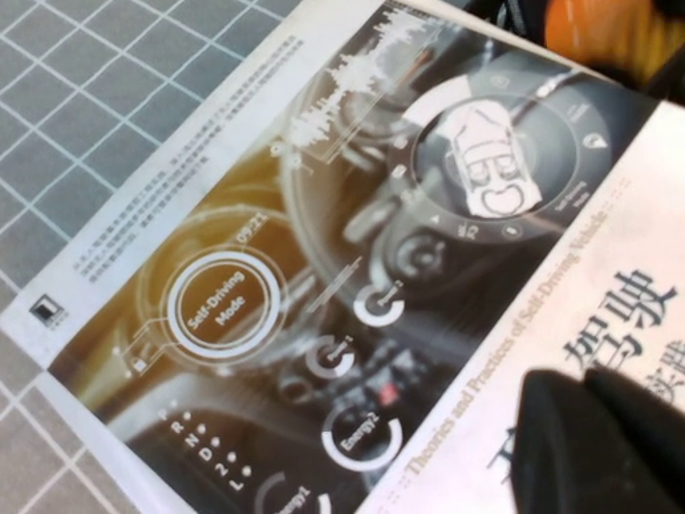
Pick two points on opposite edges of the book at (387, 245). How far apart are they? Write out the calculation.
True size ≈ 19.5 cm
Opposite edges: (69, 245), (673, 245)
Apparent size = 673 - 69 = 604 px
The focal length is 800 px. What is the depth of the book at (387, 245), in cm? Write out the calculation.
Depth = focal length × true size / apparent size = 800 × 19.5 / 604 = 25.8 cm
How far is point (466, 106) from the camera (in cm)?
28.1
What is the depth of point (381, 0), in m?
0.319
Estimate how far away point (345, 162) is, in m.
0.280
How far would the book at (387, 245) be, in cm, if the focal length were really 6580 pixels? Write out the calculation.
Depth = focal length × true size / apparent size = 6580 × 19.5 / 604 = 212.4 cm
